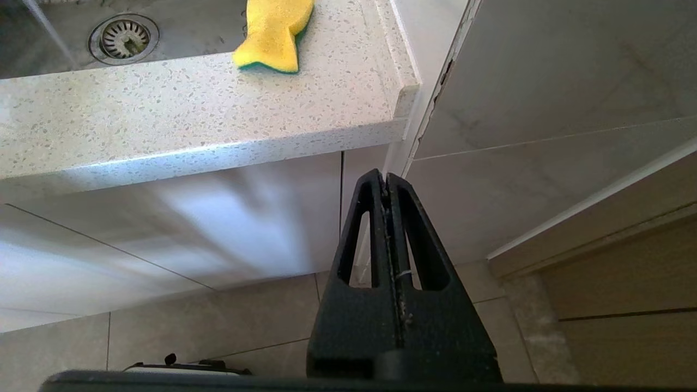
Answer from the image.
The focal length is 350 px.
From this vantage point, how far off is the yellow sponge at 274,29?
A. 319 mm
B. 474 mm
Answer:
A
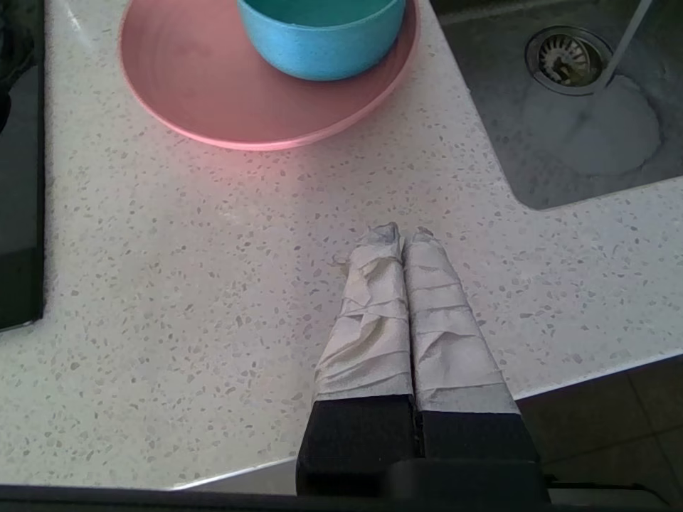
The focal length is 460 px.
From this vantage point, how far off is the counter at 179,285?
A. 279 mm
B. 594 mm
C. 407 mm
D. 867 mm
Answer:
A
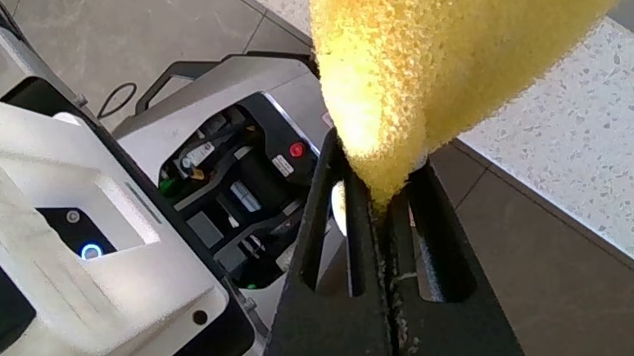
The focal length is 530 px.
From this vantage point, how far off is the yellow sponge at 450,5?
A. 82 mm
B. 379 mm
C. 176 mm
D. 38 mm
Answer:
A
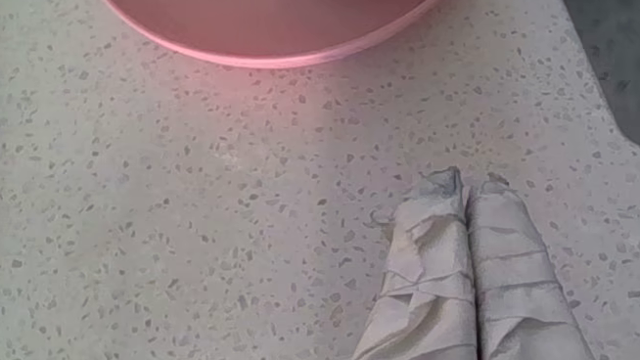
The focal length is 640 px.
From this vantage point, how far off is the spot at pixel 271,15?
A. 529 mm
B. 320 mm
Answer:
B
